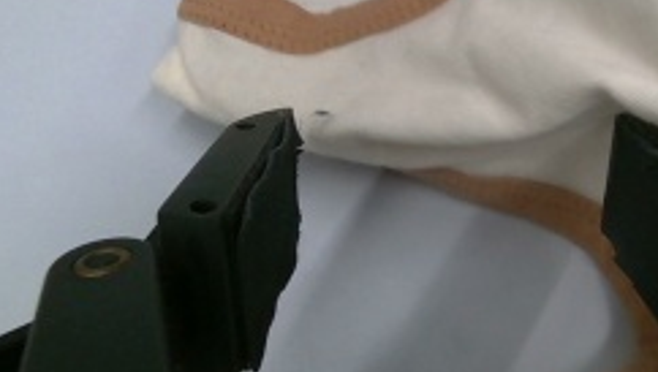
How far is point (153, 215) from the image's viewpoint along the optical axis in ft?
0.434

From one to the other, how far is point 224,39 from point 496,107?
5.6 cm

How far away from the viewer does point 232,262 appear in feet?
0.245

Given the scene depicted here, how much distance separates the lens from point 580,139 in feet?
0.316

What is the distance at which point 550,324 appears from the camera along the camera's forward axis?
0.116 m

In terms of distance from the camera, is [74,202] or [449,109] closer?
[449,109]

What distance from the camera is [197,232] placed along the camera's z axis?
0.073m

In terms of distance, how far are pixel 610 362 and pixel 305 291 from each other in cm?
6.3

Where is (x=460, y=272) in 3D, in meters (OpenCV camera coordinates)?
(0.027, 0.018, 0.120)

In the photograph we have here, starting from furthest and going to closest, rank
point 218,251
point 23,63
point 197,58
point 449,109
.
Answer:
point 23,63 > point 197,58 > point 449,109 > point 218,251

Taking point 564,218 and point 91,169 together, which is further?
point 91,169

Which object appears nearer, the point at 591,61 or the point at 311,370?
the point at 591,61

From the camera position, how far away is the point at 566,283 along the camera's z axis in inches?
4.60

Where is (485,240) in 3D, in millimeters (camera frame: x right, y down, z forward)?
(33, 11, 121)

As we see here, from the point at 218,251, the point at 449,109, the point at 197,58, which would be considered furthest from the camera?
the point at 197,58

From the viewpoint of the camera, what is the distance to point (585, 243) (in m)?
0.112

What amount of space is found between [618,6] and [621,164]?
24 mm

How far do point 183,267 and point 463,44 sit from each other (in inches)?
2.21

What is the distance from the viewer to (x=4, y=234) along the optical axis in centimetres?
13.6

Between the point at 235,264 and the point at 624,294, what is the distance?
0.082 meters

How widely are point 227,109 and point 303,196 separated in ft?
0.088

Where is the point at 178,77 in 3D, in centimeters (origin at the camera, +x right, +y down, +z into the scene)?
(-2.9, -2.2, 12.0)

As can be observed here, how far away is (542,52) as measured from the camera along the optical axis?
89 millimetres
